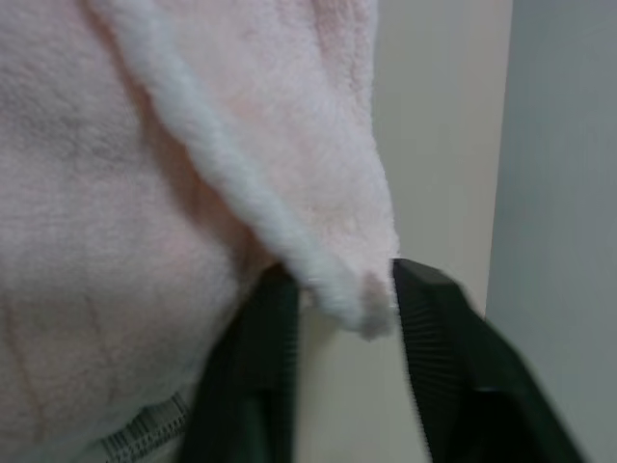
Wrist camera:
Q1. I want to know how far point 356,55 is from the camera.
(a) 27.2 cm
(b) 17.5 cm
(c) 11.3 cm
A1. c

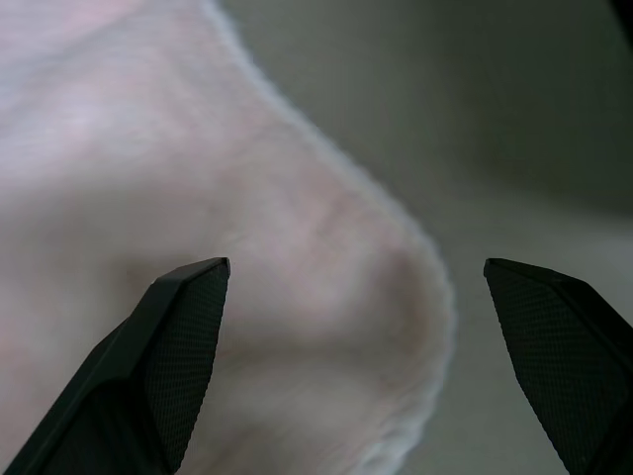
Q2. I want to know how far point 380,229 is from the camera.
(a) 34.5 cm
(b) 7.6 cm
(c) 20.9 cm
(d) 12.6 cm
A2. d

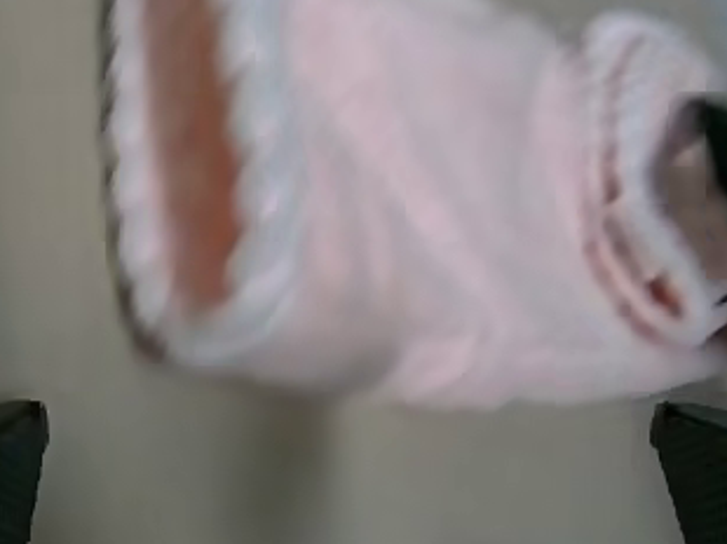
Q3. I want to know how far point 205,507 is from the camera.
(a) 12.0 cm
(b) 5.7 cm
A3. a

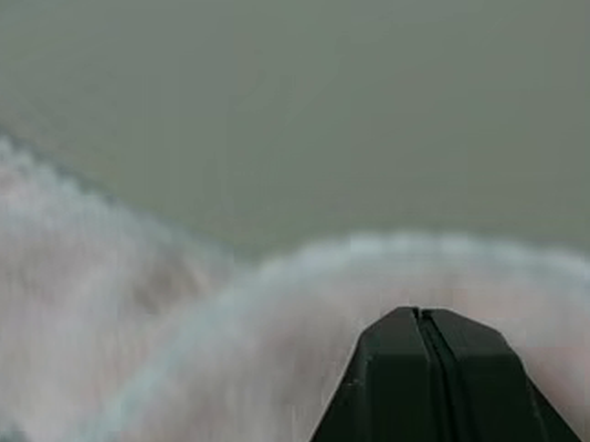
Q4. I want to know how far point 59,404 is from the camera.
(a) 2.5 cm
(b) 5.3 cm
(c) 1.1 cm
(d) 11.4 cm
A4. d

